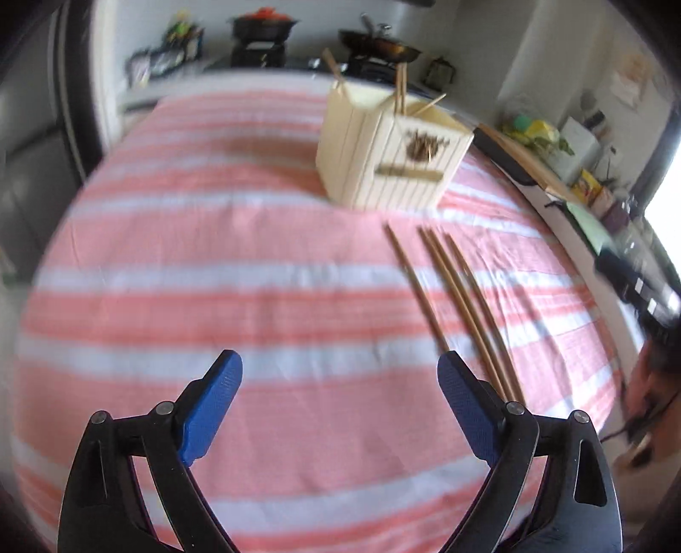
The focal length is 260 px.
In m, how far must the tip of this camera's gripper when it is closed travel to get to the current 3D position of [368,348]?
0.08

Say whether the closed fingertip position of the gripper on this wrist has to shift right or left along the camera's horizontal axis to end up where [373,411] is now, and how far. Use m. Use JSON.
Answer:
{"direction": "right", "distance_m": 0.026}

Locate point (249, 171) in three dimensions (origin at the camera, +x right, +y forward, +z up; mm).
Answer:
(-113, 302, 141)

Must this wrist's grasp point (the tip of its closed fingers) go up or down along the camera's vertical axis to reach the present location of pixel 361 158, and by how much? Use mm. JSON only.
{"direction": "up", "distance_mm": 159}

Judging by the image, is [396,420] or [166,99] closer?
[396,420]

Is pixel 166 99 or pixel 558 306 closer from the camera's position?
pixel 558 306

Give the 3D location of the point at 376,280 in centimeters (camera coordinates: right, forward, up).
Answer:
(3.6, 24.6, 0.1)

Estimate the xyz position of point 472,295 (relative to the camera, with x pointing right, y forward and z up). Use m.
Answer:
(0.149, 0.264, -0.015)

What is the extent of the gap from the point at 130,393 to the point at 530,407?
359 mm

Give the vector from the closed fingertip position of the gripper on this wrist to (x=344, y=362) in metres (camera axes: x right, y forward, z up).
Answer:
(0.006, 0.062, -0.026)

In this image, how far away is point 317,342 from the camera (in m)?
0.20

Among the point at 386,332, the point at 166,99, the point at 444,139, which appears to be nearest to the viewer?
the point at 386,332

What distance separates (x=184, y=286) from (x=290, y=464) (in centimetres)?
16.2

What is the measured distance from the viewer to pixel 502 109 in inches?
27.53

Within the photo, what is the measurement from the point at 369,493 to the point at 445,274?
8.84 inches

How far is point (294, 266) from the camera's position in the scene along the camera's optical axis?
234mm

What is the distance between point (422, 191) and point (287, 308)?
0.709 ft

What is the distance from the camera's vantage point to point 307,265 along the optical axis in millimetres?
238

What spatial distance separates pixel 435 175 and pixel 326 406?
0.889 ft

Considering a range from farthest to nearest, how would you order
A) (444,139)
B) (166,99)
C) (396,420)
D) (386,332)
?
(166,99) → (444,139) → (386,332) → (396,420)

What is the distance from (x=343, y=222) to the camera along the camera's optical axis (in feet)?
0.92

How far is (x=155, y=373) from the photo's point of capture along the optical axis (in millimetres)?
150

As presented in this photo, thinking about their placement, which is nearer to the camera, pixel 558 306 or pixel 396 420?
pixel 396 420

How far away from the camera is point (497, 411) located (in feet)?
0.21

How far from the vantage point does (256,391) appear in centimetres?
16.5

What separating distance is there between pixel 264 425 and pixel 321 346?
0.07m

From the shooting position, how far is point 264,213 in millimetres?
264
